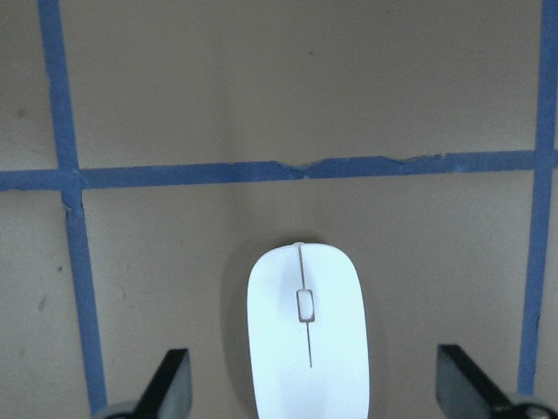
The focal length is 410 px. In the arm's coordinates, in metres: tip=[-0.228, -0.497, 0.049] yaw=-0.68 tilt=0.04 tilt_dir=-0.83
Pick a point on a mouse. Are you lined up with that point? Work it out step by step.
Mouse: pixel (307, 341)
Spot straight below the gripper: (303, 322)
Error right in the picture ≈ 0.002 m
Error up in the picture ≈ -0.010 m
Picture right, in the arm's axes = (cos(yaw), sin(yaw)) = (cos(-0.68), sin(-0.68)) = (0.778, -0.629)
Picture up, in the arm's axes = (-sin(yaw), cos(yaw)) = (0.629, 0.778)
Move = error right * picture right + error up * picture up = 0.002 * (0.778, -0.629) + (-0.010) * (0.629, 0.778) = (-0.005, -0.009) m
Target = tip + move = (-0.228, -0.497) + (-0.005, -0.009) = (-0.233, -0.506) m
Length of the move = sqrt((-0.005)^2 + (-0.009)^2) = 0.010 m
Lined up (within 0.02 m)? 0.010 < 0.02, so yes
